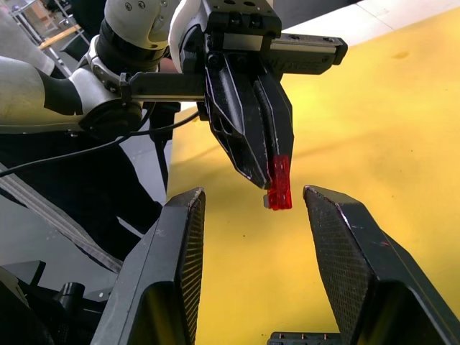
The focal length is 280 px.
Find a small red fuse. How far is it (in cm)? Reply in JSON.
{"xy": [279, 183], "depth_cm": 10.3}
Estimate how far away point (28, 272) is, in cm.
55.5
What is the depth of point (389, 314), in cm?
5.9
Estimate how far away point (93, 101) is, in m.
0.27
